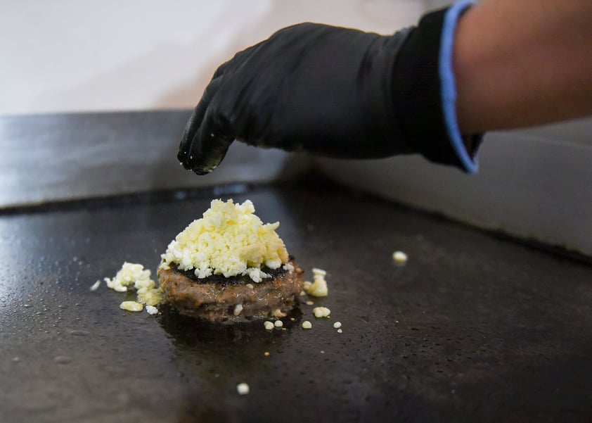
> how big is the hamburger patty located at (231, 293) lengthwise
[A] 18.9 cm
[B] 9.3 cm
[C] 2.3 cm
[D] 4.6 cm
B
